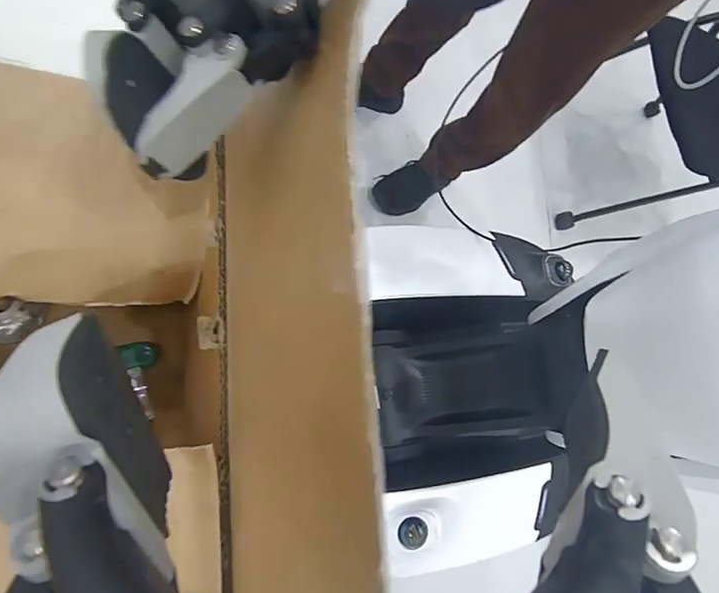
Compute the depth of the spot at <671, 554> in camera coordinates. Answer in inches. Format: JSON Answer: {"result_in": 3}
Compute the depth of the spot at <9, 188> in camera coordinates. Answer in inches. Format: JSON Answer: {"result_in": 8}
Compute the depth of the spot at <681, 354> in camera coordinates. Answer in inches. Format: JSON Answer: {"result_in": 14}
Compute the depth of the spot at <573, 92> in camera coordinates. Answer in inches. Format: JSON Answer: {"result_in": 34}
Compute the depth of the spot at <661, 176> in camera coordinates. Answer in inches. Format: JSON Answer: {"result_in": 69}
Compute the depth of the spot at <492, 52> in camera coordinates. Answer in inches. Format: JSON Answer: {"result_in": 61}
